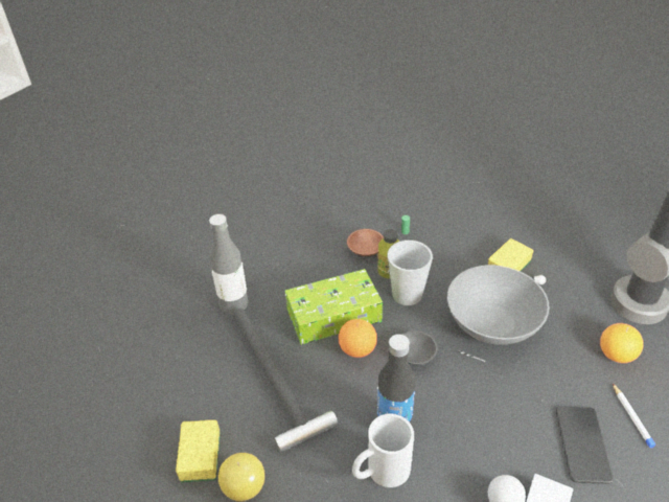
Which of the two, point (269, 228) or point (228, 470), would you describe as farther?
point (269, 228)

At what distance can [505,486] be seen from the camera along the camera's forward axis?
1.045 m

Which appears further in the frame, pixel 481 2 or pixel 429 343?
pixel 481 2

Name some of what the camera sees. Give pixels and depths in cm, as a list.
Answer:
- sponge [511,255]: 144.3 cm
- bottle [227,268]: 130.0 cm
- bowl [498,304]: 138.3 cm

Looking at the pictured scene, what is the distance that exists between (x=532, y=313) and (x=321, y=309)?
41.8 centimetres

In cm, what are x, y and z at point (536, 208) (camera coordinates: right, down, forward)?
(48.1, -10.1, 160.7)

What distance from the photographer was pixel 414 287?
134.8 centimetres

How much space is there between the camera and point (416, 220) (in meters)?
1.588

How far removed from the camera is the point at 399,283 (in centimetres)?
134.8

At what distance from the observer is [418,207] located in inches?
63.81

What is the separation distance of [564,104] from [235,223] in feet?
3.347

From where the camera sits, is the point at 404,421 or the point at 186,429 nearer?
the point at 404,421

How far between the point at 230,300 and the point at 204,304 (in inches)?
3.15

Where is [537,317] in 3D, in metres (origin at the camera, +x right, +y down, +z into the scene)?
(0.396, 0.129, 1.317)

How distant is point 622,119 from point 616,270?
0.612m

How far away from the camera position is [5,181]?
5.706ft

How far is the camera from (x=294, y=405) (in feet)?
3.930

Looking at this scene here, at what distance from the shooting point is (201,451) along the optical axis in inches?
44.21
